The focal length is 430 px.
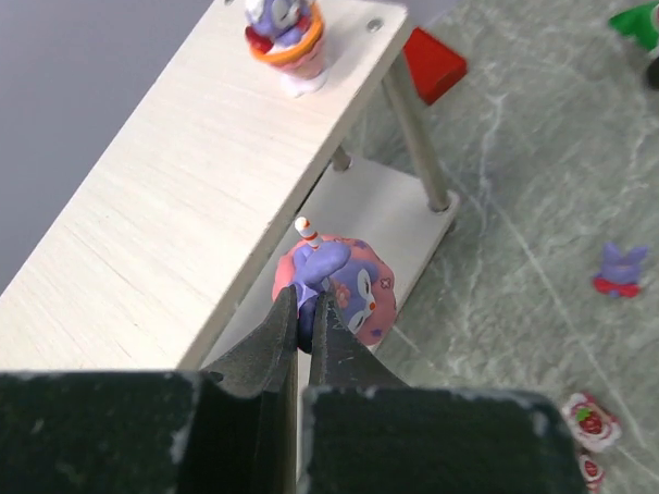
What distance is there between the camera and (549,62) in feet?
2.045

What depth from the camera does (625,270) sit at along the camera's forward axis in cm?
44.2

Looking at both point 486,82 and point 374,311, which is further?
point 486,82

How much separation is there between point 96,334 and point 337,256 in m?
0.225

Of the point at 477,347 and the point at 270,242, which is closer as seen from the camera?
the point at 270,242

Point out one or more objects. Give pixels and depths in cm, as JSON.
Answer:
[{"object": "silver post", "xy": [417, 150], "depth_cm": 41.9}]

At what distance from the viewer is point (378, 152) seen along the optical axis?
682mm

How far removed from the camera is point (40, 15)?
1.325 ft

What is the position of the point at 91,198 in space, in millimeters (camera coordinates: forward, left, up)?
(351, 197, 40)

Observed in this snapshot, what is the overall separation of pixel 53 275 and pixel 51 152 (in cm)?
22.5

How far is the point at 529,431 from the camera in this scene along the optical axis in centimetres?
3.1

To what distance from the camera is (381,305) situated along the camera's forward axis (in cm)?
18.3

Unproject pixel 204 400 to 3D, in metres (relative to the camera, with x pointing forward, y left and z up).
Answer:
(0.038, 0.011, -0.014)

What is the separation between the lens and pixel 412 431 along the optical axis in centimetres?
3.1

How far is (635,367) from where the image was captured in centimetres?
45.1

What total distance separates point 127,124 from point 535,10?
0.640m

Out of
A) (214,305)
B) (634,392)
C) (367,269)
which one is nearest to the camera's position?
(367,269)

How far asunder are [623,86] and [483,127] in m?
0.183
